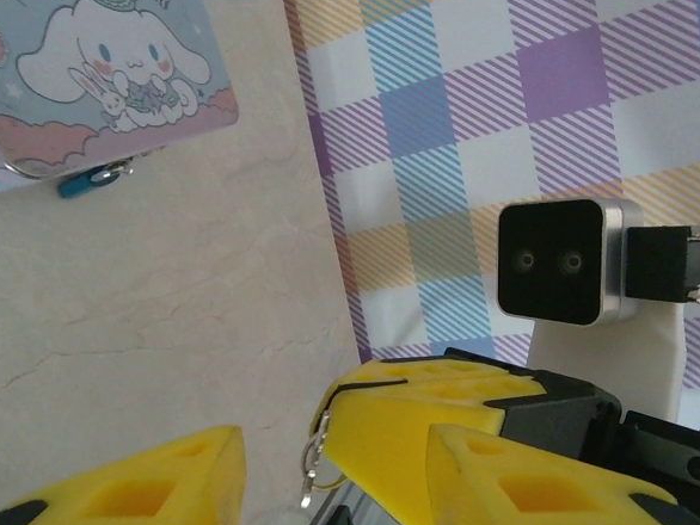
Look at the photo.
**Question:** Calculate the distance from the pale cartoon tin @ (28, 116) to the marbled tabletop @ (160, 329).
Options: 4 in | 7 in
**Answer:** 7 in

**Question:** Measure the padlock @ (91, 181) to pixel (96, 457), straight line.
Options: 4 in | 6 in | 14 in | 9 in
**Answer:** 6 in

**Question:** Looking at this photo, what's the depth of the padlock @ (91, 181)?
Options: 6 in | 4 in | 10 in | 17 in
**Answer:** 10 in

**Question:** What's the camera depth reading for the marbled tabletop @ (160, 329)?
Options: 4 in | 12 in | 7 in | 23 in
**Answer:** 12 in

